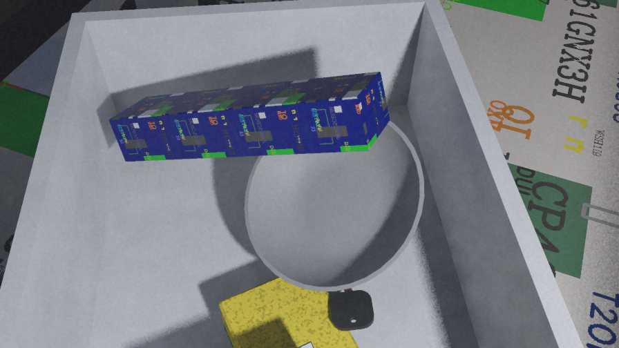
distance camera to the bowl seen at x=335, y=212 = 436 mm.
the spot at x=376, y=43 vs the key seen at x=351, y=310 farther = The spot at x=376, y=43.
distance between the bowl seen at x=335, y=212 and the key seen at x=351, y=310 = 75 mm.
